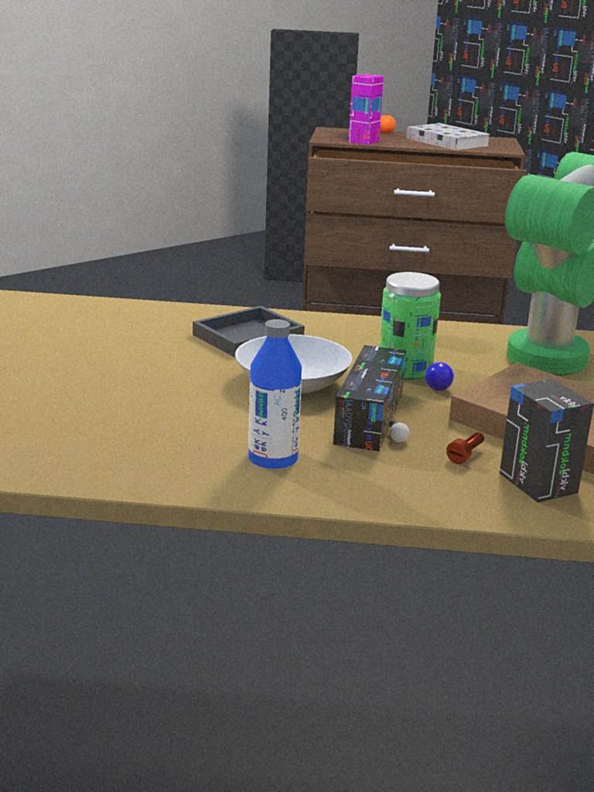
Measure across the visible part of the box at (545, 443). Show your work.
Actual span ≈ 15.2 cm
Opposite edges: (537, 502), (554, 380)
Span in pixels = √((554 - 537)² + (502 - 380)²) = 123 px
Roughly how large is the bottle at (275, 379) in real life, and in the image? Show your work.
Actual span ≈ 18.9 cm
Opposite edges: (272, 468), (278, 320)
Span in pixels = √((278 - 272)² + (468 - 320)²) = 148 px
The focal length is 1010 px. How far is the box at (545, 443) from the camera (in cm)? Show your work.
Depth = focal length · actual span / span in pixels = 1010 · 15.2 / 123 = 124.8 cm
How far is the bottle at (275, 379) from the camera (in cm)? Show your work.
Depth = focal length · actual span / span in pixels = 1010 · 18.9 / 148 = 129.0 cm
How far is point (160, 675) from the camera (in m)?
2.085
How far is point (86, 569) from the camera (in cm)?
241.8
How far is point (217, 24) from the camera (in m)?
4.648
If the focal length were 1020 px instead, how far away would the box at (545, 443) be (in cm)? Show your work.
Depth = focal length · actual span / span in pixels = 1020 · 15.2 / 123 = 126.0 cm
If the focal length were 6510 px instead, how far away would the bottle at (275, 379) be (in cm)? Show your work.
Depth = focal length · actual span / span in pixels = 6510 · 18.9 / 148 = 831.3 cm
